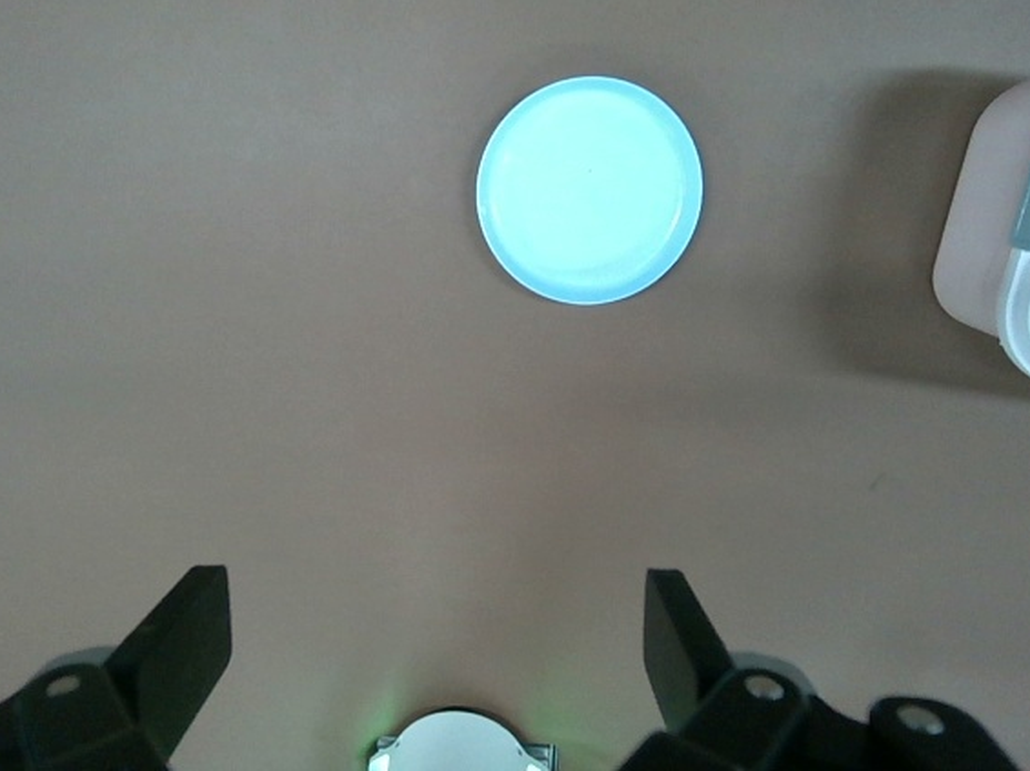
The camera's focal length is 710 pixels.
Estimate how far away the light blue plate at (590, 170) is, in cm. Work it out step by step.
Actual size ≈ 18.5 cm
Edges: (589, 77), (589, 304)
Size in pixels = 304 − 77 = 227 px
Distance from the camera = focal length × actual size ÷ size in pixels = 710 × 18.5 ÷ 227 = 57.9 cm
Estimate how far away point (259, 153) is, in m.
0.61
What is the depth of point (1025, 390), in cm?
61.2
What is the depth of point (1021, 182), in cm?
46.6
